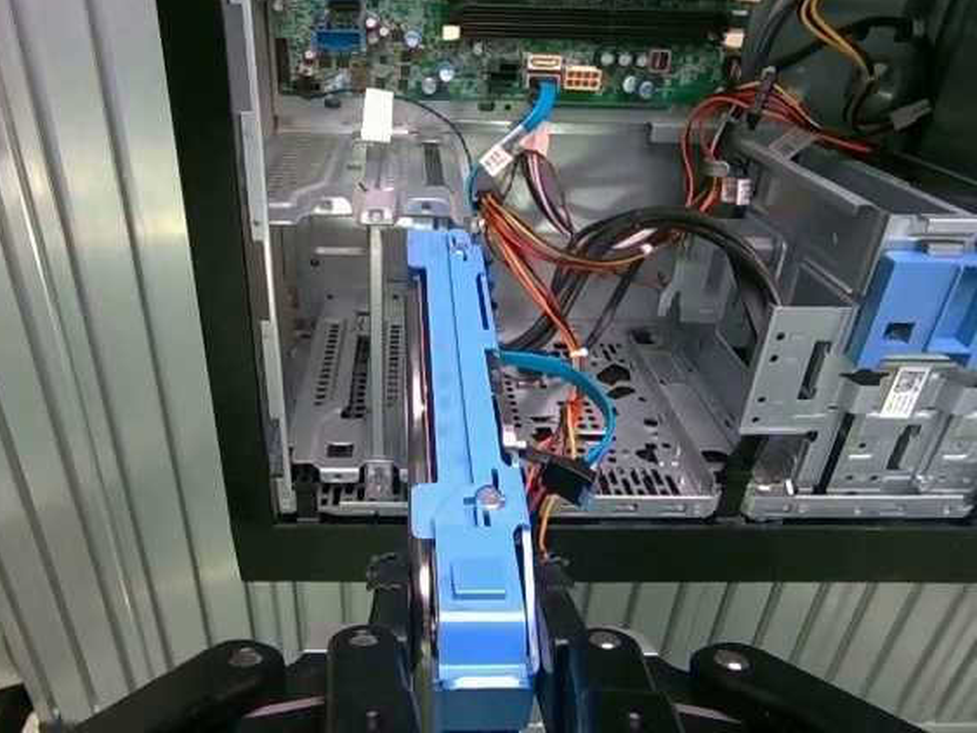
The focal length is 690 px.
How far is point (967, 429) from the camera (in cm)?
29.2
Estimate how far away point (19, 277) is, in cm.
43.2
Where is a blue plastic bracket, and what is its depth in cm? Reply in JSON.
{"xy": [474, 516], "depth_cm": 14.6}
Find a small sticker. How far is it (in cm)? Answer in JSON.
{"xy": [910, 381], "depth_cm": 27.9}
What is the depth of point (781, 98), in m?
0.335
